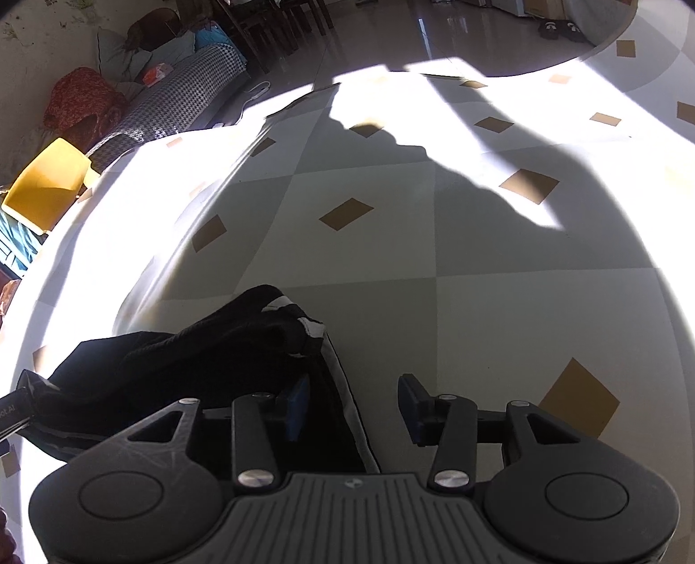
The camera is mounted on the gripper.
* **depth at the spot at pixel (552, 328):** 173 mm.
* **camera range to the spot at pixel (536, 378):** 161 mm.
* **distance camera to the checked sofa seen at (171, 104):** 1064 mm.
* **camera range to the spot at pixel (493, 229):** 227 mm.
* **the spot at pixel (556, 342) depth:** 168 mm.
